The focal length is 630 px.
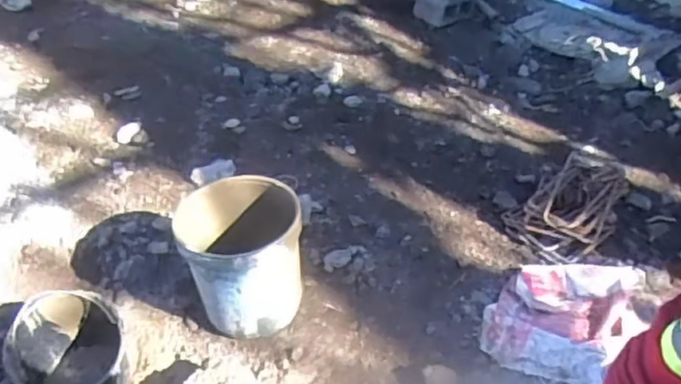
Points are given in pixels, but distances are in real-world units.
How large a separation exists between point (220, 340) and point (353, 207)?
678 millimetres

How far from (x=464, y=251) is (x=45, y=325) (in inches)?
49.44

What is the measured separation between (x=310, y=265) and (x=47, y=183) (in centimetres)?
104.6

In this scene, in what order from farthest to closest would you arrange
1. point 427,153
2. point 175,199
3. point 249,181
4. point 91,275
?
point 427,153, point 175,199, point 91,275, point 249,181

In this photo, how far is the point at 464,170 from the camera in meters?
2.55

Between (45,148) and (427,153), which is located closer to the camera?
(45,148)

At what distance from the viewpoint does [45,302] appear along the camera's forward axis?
1.51 metres

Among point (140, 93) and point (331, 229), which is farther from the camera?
point (140, 93)

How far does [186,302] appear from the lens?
186.5cm

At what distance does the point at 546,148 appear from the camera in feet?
9.18

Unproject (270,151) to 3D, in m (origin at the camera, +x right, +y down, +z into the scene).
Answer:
(-0.274, -0.160, 2.460)

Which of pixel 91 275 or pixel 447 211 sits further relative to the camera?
pixel 447 211

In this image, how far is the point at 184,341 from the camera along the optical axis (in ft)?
5.67

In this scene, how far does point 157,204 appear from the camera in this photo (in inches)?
83.91

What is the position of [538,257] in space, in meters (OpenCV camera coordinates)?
(0.660, 0.218, 2.088)

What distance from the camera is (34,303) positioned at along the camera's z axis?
1.50 meters

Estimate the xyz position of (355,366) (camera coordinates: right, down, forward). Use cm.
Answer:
(3.9, 46.4, 166.4)

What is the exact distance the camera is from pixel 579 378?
64.39 inches

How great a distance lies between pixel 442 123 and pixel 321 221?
1.06 metres

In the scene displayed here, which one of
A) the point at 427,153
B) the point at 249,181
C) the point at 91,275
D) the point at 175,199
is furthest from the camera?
the point at 427,153

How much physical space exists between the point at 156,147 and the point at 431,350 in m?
1.33

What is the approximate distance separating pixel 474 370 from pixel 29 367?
1.13 metres

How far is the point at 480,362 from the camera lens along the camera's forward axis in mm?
1686
